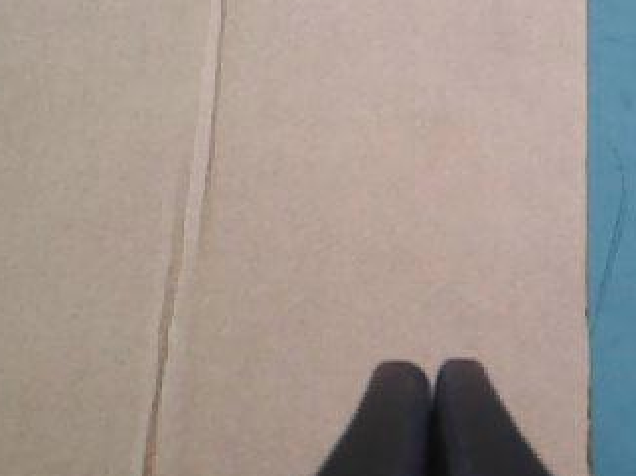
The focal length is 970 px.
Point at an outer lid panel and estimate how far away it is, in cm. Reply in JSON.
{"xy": [374, 103], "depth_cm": 25.7}
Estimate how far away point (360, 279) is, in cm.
24.3
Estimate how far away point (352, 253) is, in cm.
24.5
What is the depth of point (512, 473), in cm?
9.1
